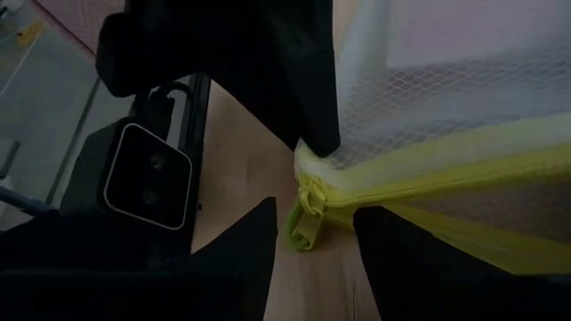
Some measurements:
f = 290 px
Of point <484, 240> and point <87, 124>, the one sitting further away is point <87, 124>.
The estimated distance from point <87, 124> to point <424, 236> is 2.404 metres.
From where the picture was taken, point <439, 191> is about 0.083 metres away.
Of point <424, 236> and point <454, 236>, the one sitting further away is point <454, 236>.
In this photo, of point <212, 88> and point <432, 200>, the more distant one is point <212, 88>.
